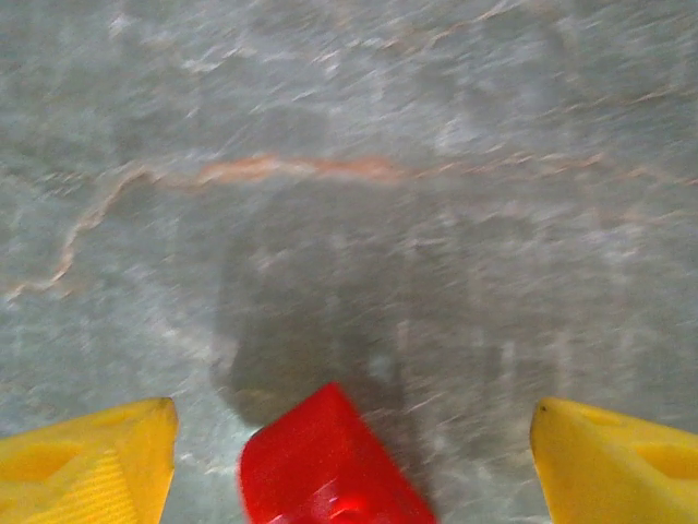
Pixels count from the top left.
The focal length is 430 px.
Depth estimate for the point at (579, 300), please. 103 millimeters
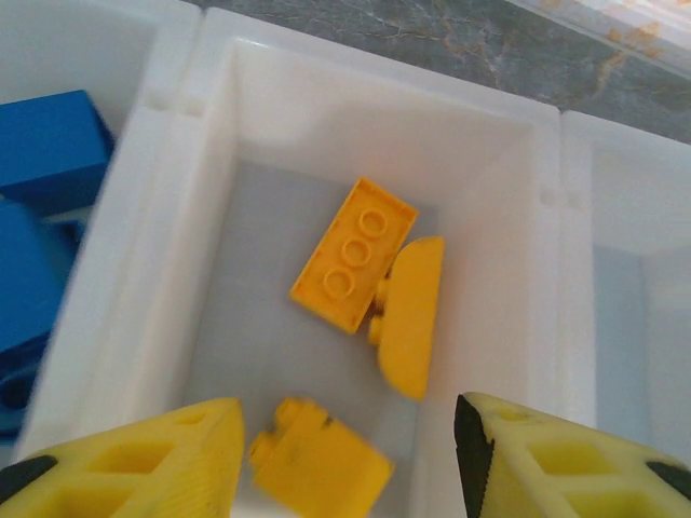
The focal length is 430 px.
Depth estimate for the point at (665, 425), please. 200 millimeters
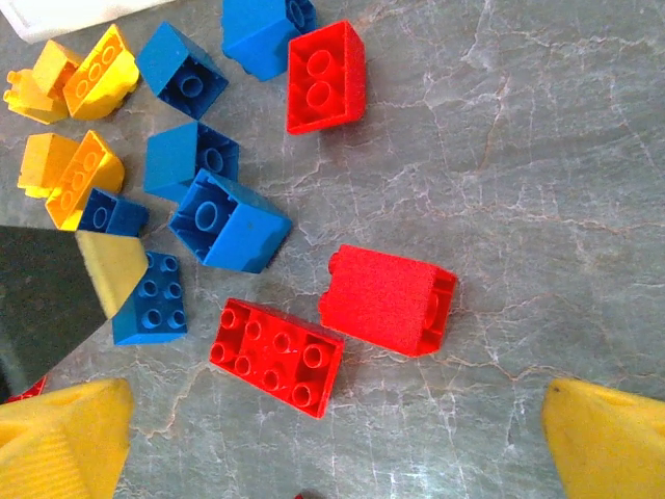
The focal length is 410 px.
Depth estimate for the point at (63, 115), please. 329 millimeters
